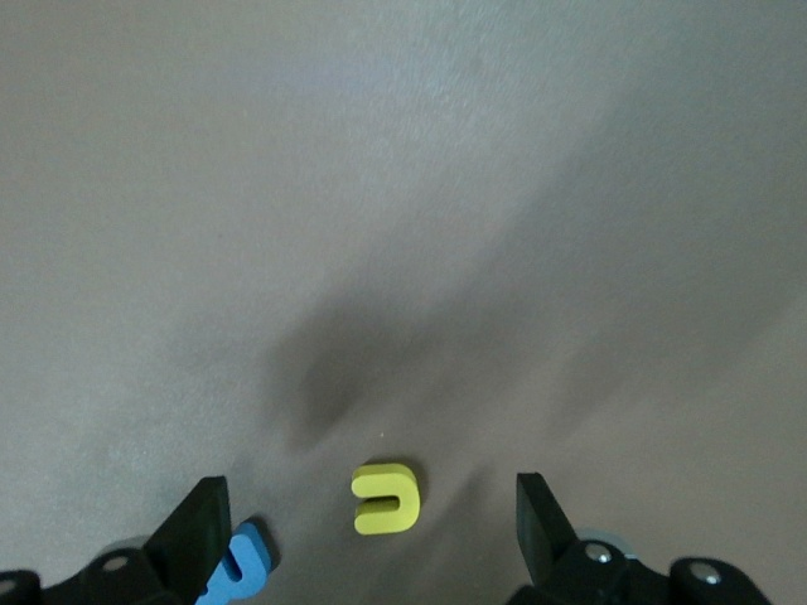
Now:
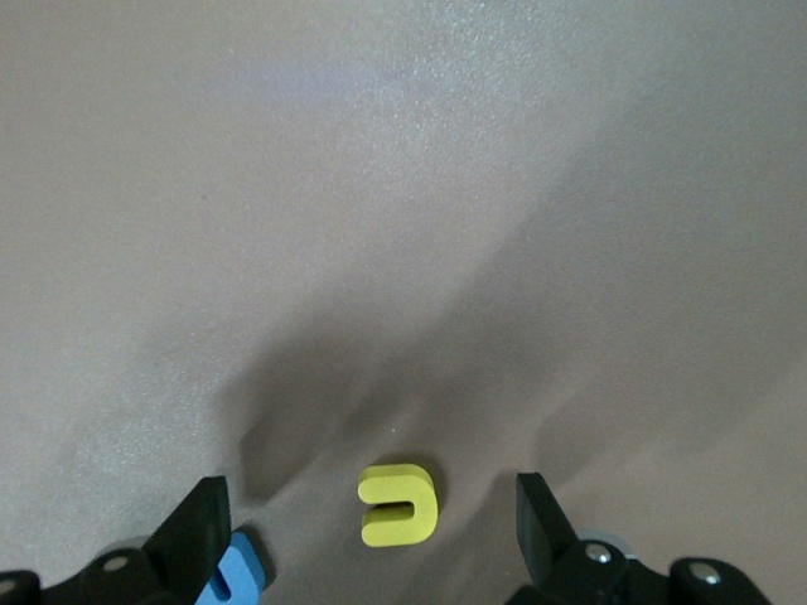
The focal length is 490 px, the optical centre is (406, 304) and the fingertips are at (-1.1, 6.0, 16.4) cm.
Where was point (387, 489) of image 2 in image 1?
[376, 485]
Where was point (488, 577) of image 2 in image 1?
[465, 562]
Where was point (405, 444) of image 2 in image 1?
[392, 446]
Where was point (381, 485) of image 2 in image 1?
[371, 482]
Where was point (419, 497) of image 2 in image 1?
[404, 492]
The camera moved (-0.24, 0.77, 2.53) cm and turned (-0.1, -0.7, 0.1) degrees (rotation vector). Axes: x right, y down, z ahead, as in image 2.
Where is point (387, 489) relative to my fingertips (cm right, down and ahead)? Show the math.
Match in image 1: (376, 485)
Lens distortion: small
Without the rotation = (376, 485) rotated by (0.1, 0.7, -0.1) degrees = (382, 484)
Disparity in x = 382 - 387 = -5 px, too small to triangulate
Depth ~ 15.0 cm
Right of the camera = (x - centre x) * depth / focal length = (387 - 406) * 15.0 / 490 = -0.6 cm
Down from the camera = (y - centre y) * depth / focal length = (489 - 304) * 15.0 / 490 = 5.7 cm
Offset = (right, down, depth) - fingertips = (-0.6, 5.7, 15.0) - (-1.1, 6.0, 16.4) = (0.5, -0.3, -1.4) cm
Would the fingertips close on that exact spot? yes
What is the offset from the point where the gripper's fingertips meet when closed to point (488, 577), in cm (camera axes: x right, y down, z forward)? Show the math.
Match in image 1: (465, 562)
Lens distortion: small
Without the rotation = (465, 562) rotated by (0.1, 0.7, -0.1) degrees = (471, 561)
Disparity in x = 471 - 488 = -17 px
Pixels from centre = 471 - 406 = 65 px
Depth = (focal length * move right - pixels from centre * move ahead) / disparity = (490 * (-0.24) - 65 * 2.53) / (-17) = (-117.6 - 164.45) / (-17) = -282.05 / (-17) = 16.6 cm
Right of the camera ~ 2.8 cm
Down from the camera ~ 9.4 cm
Offset = (right, down, depth) - fingertips = (2.8, 9.4, 16.6) - (-1.1, 6.0, 16.4) = (3.9, 3.4, 0.2) cm
Would the fingertips close on that exact spot? no
